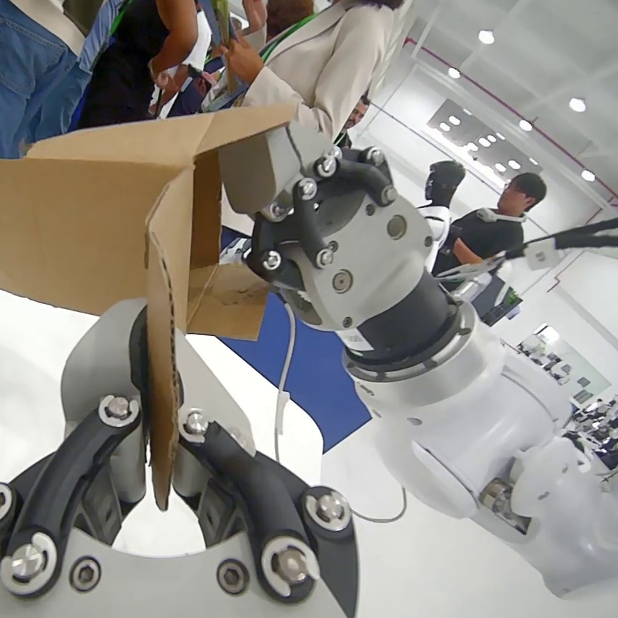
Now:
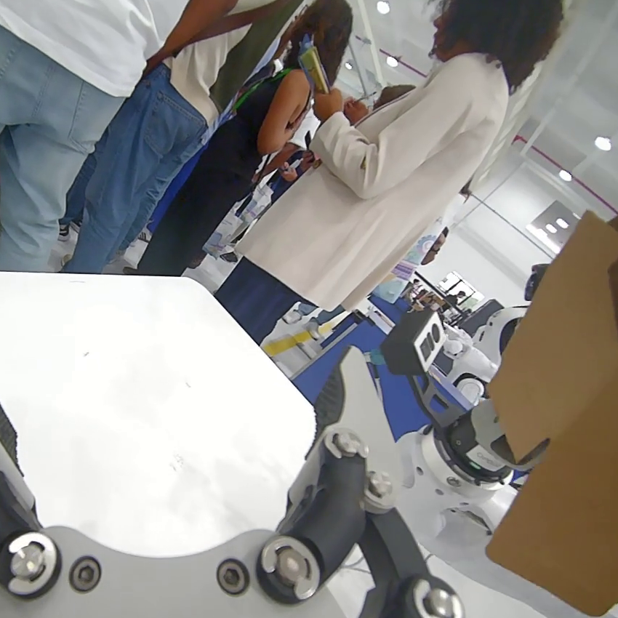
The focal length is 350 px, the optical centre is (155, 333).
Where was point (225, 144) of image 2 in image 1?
[109, 72]
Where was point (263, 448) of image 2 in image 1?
hidden
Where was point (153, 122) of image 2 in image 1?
[0, 55]
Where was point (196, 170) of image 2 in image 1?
[80, 109]
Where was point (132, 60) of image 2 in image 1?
out of view
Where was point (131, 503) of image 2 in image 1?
hidden
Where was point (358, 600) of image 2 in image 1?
hidden
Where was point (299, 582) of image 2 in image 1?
on the gripper
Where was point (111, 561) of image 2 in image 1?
on the gripper
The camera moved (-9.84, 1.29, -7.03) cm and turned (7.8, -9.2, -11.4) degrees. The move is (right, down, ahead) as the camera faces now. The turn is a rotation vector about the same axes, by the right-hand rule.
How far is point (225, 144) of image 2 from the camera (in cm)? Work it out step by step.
In image 1: (109, 72)
Lens distortion: too large to triangulate
Estimated depth: about 152.0 cm
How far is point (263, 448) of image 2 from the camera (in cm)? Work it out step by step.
In image 1: hidden, so can't triangulate
Estimated depth: about 49.9 cm
